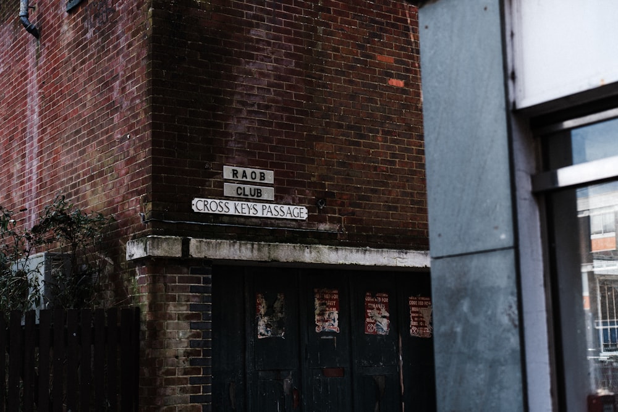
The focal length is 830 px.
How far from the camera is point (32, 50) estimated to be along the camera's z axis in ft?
33.8

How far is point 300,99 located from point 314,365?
284cm

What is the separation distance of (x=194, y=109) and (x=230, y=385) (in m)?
2.78

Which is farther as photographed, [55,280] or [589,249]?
[55,280]

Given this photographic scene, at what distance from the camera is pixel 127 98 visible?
836 centimetres

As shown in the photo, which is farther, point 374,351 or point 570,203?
point 374,351

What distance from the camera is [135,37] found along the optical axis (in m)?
8.32

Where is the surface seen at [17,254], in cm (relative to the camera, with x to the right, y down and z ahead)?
(-315, 53, 891)

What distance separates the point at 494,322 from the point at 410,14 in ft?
19.9

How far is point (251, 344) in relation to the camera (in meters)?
8.45

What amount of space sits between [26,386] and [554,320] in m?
4.75

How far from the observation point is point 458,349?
4.76 metres

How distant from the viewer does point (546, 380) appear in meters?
4.52

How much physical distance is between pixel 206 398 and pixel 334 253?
78.2 inches

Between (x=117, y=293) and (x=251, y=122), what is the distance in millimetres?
2176

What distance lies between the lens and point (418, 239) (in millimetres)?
9398

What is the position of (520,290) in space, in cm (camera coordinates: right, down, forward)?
(115, 46, 449)

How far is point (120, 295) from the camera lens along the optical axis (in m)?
8.11

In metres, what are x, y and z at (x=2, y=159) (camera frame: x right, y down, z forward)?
(-4.03, -0.61, 10.86)

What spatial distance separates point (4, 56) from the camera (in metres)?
11.1

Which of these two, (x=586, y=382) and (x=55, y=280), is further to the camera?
(x=55, y=280)
